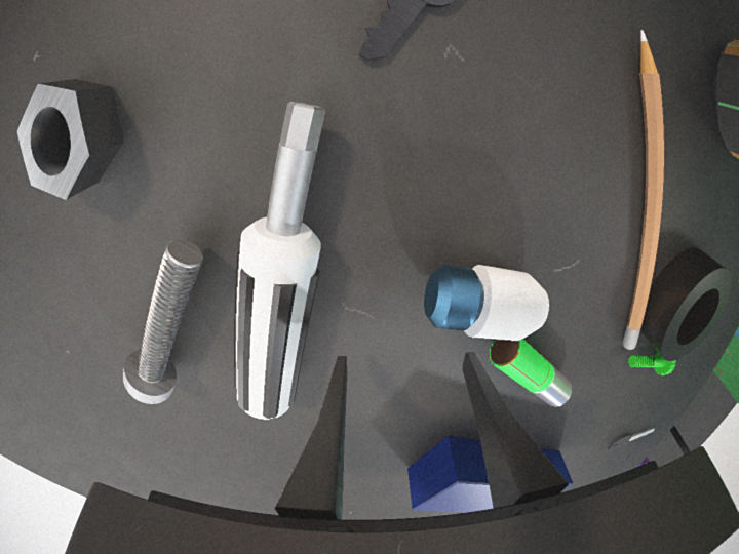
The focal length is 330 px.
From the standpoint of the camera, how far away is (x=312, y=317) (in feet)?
0.36

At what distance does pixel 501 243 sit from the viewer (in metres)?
0.10

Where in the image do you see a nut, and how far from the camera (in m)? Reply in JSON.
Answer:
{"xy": [86, 132], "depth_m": 0.059}

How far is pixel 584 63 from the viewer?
6.8 cm

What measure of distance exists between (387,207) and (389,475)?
16.2cm

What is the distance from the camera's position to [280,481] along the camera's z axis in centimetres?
18.0

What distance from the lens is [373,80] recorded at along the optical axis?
74mm

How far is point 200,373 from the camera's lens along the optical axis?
12.6 centimetres

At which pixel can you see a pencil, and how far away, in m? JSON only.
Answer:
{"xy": [651, 190], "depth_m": 0.083}

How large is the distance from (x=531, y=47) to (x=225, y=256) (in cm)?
10.9

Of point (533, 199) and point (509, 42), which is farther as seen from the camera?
point (533, 199)

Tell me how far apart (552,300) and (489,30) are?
9.3 centimetres

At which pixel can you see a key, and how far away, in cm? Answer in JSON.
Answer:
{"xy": [394, 26], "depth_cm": 6.4}

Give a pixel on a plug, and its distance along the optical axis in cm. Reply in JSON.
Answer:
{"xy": [485, 302], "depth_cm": 8.8}

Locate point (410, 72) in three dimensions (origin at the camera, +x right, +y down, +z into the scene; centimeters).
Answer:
(1.0, -5.2, 7.3)

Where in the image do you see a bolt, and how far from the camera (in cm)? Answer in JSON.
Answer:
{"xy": [162, 325], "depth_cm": 9.1}

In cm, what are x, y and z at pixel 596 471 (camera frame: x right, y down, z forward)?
(20.8, 17.8, 21.8)

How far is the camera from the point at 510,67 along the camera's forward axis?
71mm

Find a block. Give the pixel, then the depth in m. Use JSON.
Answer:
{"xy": [459, 477], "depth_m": 0.131}

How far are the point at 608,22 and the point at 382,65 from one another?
0.07 meters

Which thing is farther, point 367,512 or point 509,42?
point 367,512

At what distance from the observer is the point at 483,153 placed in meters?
0.08

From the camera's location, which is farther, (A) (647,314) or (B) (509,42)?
(A) (647,314)
